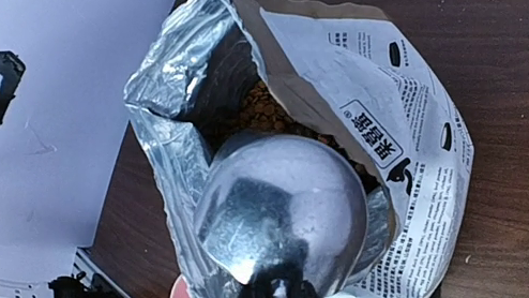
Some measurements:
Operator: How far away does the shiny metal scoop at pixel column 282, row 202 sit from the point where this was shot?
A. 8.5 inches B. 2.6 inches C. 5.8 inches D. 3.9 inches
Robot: D
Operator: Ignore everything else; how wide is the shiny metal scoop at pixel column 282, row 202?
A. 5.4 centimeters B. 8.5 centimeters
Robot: A
